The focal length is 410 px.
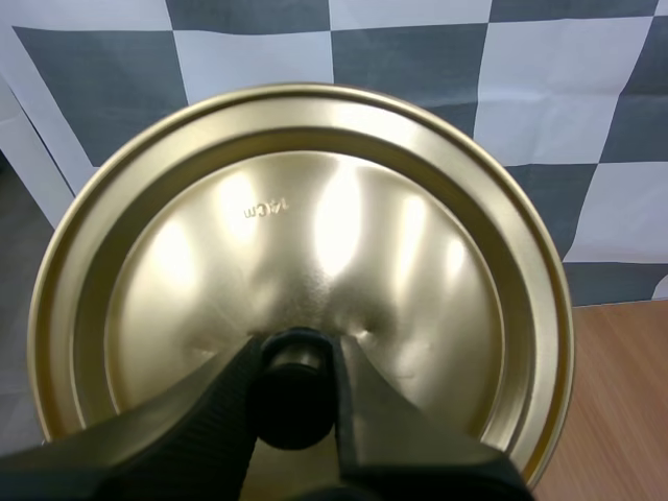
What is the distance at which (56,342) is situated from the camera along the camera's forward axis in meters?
0.143

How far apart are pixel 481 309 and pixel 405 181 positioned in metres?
0.057

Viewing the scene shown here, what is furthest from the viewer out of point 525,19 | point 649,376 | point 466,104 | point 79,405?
point 649,376

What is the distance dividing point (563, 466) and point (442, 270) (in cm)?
43.4

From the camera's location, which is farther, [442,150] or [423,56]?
[423,56]

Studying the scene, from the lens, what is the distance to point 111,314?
15.0 cm

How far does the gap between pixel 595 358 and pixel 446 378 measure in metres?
0.507

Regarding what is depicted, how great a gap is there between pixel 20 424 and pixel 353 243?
1.563 m

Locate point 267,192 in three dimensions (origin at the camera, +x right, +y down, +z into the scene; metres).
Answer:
(-0.027, -0.021, 0.150)

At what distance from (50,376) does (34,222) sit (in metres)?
2.307

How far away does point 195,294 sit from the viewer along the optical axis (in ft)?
0.489

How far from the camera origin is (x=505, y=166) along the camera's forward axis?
0.492 metres

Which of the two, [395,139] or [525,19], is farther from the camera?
[525,19]

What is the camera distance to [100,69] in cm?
39.8

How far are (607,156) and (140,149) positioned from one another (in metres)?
0.523

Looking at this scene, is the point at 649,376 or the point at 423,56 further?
the point at 649,376

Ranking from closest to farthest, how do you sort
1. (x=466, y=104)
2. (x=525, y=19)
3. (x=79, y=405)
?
(x=79, y=405) < (x=525, y=19) < (x=466, y=104)

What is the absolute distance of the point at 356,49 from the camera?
0.404 m

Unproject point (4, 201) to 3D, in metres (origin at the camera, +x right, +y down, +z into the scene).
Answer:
(-1.773, -0.251, 2.116)

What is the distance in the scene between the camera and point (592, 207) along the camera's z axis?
526 mm

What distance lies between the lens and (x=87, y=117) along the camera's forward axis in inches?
17.04

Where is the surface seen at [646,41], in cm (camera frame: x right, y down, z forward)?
(30.6, -20.9, 40.3)

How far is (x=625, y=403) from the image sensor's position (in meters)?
0.499
